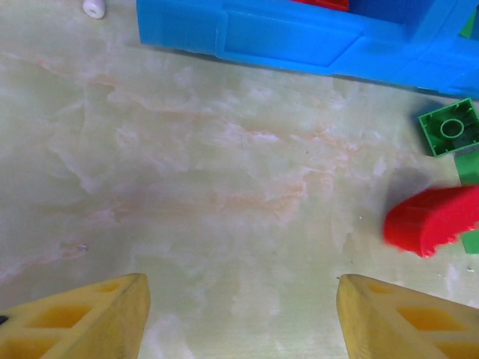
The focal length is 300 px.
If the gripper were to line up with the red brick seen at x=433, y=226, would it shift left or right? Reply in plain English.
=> In the photo, the red brick seen at x=433, y=226 is found to the right of the gripper.
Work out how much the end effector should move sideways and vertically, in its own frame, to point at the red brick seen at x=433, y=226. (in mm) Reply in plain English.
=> The alignment correction needed for the red brick seen at x=433, y=226 in the end effector's frame is 102 mm to the right and 27 mm down.
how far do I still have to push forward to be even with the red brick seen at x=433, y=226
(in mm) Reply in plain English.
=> Along the tool axis, the red brick seen at x=433, y=226 sits beyond the tool tip by 58 mm.
